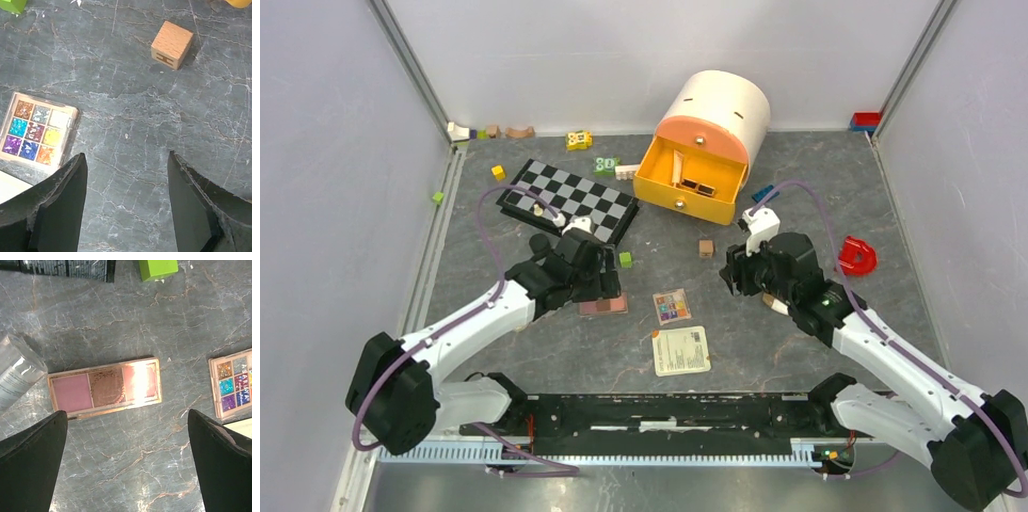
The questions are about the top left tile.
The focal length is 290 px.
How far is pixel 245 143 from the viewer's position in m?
0.276

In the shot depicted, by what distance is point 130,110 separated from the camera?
0.294m

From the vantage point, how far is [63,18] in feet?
1.048

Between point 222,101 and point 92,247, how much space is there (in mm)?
191

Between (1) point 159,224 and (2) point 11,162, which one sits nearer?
(1) point 159,224

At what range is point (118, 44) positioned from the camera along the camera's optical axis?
0.307 meters

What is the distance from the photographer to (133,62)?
30.2 centimetres

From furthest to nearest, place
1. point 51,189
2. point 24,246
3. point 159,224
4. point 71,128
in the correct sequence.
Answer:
point 71,128 > point 159,224 > point 51,189 > point 24,246

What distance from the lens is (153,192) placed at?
27.9 centimetres

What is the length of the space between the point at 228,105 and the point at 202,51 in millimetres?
62

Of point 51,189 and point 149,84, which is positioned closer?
point 51,189

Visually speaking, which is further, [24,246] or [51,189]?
[51,189]

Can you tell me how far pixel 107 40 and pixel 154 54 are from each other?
0.057 meters

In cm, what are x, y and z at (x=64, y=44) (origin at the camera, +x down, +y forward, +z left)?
(-8.8, 31.5, 6.6)

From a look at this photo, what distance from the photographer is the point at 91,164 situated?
0.291 meters

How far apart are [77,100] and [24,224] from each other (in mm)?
247

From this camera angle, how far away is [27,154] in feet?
0.965

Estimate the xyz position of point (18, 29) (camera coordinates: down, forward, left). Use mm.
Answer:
(-107, 324, 119)

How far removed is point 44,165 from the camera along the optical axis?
29.1 centimetres

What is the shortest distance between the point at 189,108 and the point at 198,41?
70 mm

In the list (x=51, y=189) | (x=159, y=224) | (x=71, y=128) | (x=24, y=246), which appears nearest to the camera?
(x=24, y=246)

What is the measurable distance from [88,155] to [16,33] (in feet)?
0.529

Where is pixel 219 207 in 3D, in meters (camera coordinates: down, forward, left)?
(0.023, 0.079, -0.026)
